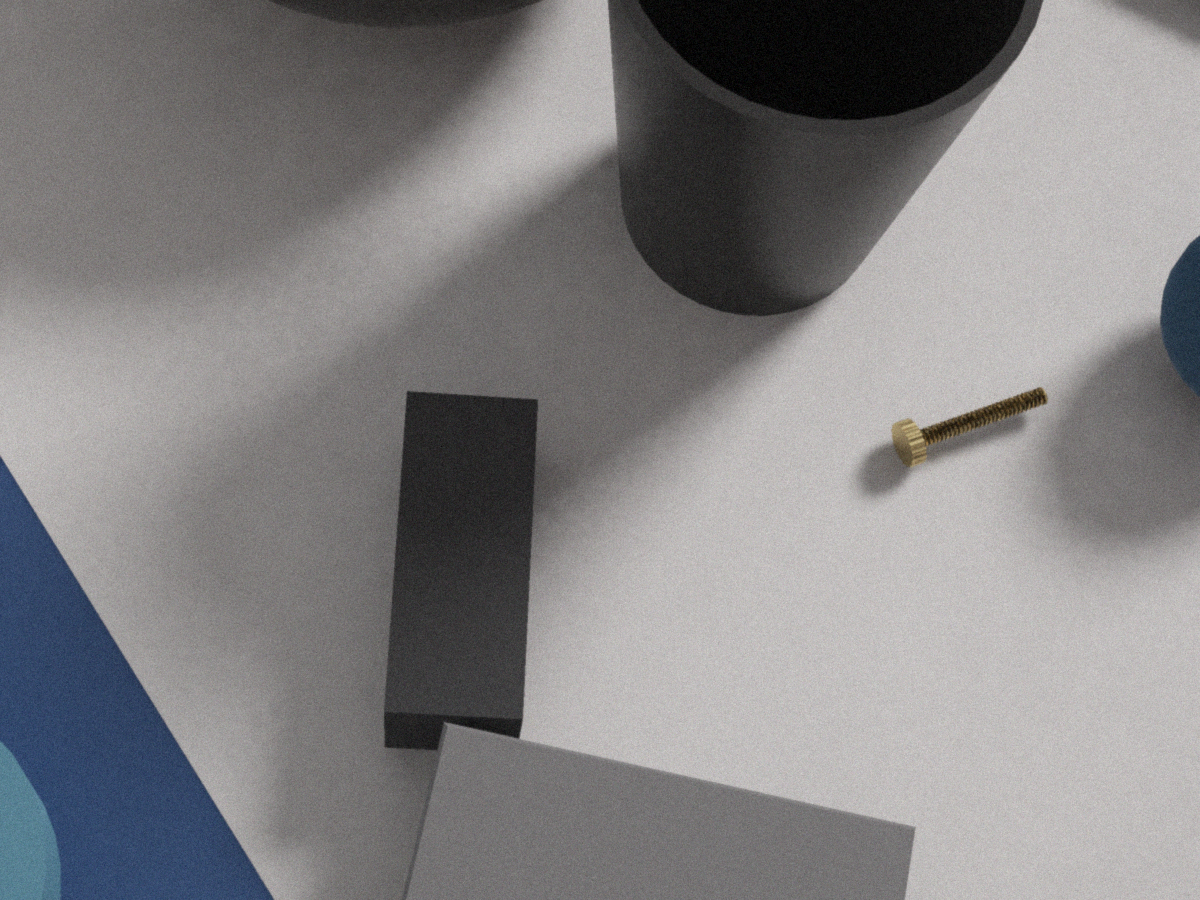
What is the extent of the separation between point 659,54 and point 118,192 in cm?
14.1

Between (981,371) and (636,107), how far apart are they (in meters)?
0.10

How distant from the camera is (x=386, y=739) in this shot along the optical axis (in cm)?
42.7

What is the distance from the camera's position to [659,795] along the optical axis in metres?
0.40

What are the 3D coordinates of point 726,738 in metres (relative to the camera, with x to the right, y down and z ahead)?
(0.024, 0.056, 0.438)

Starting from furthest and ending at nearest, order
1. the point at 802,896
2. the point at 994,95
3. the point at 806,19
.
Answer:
1. the point at 994,95
2. the point at 806,19
3. the point at 802,896

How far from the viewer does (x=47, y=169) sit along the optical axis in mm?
473

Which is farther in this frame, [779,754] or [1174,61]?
[1174,61]

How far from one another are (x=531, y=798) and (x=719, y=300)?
0.12 metres

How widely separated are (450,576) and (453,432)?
1.14 inches

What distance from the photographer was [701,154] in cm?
40.5

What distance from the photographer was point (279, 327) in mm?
464

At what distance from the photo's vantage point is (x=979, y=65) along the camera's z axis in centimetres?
41.5

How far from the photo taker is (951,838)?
43.5 centimetres

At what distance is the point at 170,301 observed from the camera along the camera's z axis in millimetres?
464

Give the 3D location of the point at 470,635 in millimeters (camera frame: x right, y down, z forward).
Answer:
(-24, 34, 416)

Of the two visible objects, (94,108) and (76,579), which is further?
(94,108)
